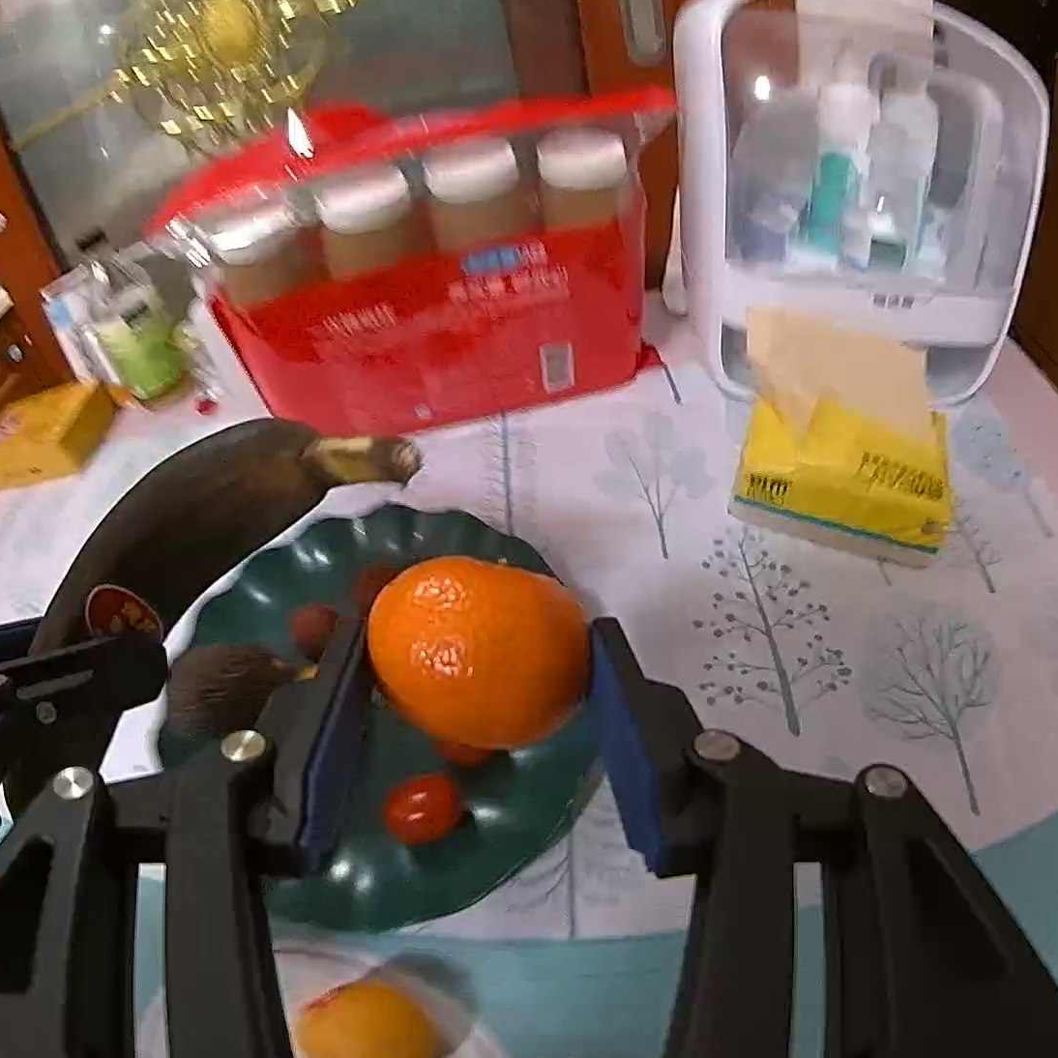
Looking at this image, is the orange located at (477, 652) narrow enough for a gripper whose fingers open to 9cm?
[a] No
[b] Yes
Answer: [b]
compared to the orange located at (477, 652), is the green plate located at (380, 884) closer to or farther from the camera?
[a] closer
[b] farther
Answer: [b]
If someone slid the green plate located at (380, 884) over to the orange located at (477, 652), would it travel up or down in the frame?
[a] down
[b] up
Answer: [b]
